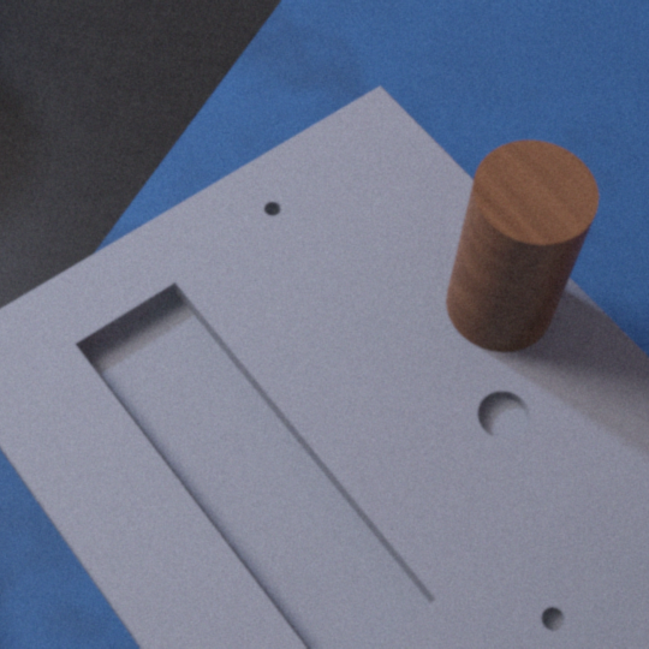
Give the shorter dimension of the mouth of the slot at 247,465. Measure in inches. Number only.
1.3

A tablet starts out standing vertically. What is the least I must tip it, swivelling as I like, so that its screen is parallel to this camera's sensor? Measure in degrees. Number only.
62

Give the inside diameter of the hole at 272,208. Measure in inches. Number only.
0.2

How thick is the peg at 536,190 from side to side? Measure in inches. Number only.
1.3

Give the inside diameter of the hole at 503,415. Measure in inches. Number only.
0.6

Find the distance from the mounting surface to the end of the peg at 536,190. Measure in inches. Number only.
2.3

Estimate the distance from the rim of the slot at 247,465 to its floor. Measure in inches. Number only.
0.3

